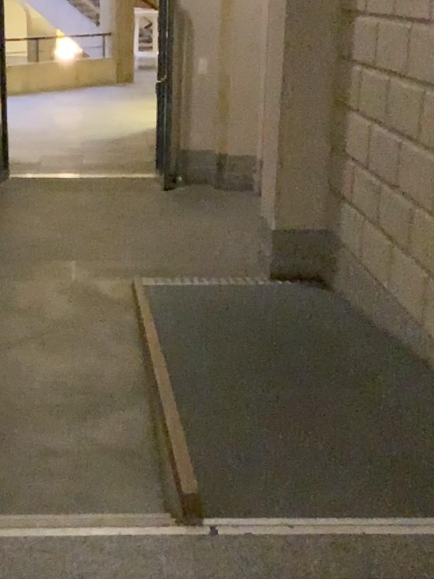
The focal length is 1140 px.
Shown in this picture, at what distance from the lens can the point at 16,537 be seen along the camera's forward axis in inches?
128

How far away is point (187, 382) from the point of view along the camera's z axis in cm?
488

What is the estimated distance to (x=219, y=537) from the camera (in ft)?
10.9

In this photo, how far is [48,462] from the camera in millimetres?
4674

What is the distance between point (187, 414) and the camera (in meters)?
4.42

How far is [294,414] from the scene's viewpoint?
4.54 m
